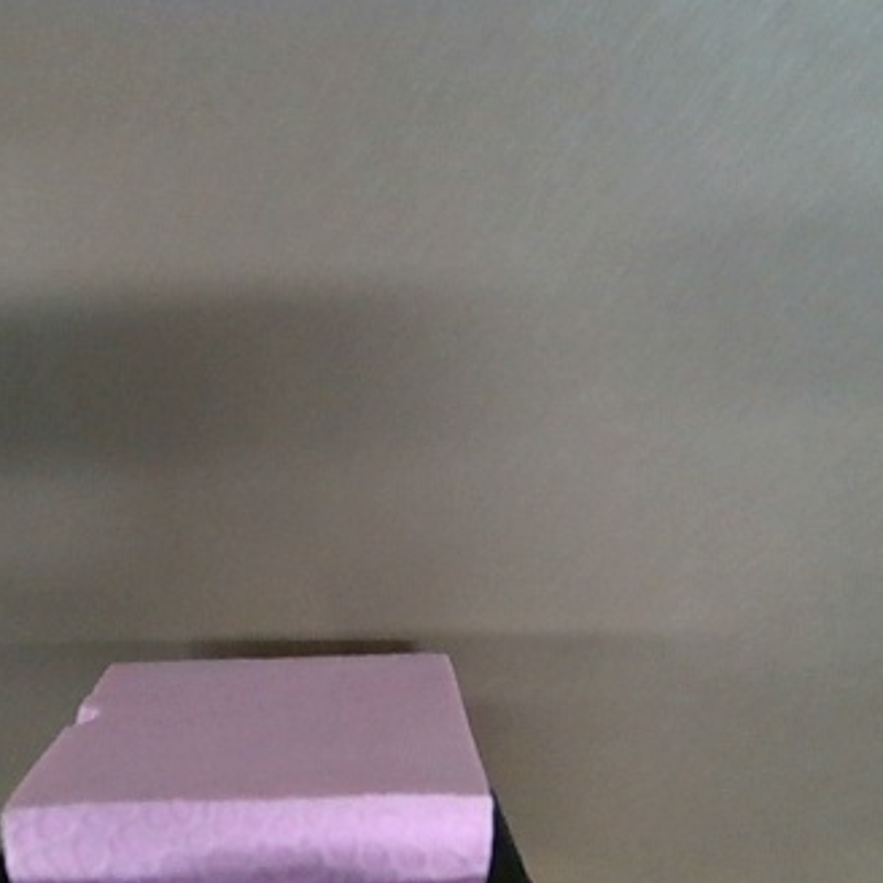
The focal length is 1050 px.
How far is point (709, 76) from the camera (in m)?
0.159
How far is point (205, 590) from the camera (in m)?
0.194
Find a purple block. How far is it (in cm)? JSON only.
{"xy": [251, 849], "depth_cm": 11.8}
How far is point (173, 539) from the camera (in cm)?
19.2
